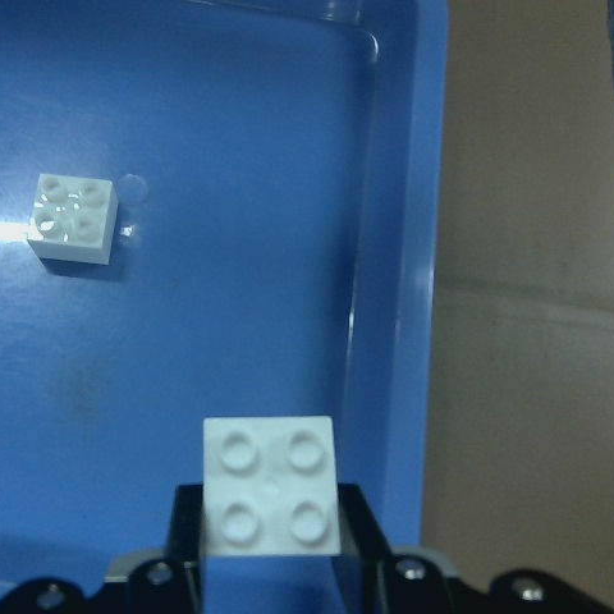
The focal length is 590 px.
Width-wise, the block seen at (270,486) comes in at three centimetres.
